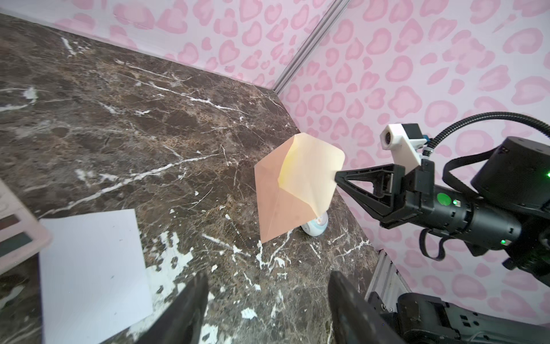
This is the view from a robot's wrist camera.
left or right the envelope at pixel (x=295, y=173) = right
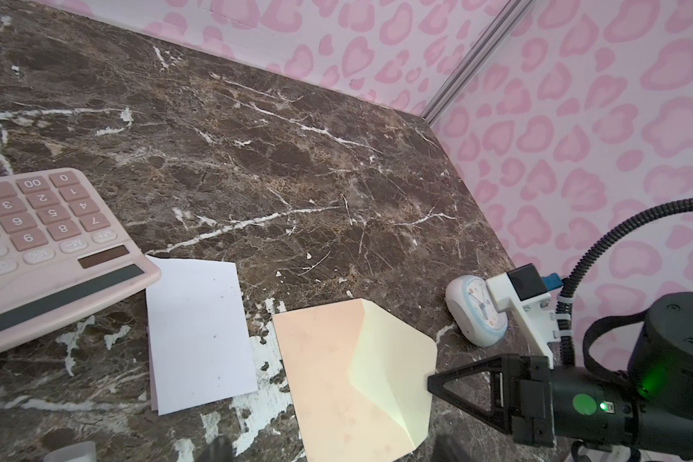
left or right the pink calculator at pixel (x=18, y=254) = left
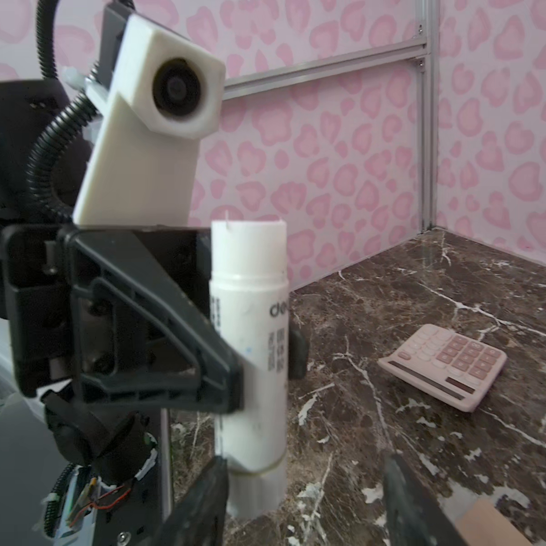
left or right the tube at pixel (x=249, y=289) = left
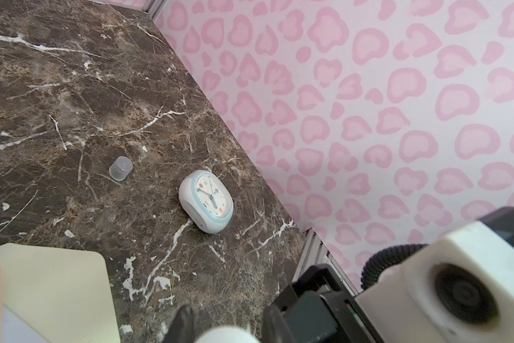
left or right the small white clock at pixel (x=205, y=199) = left
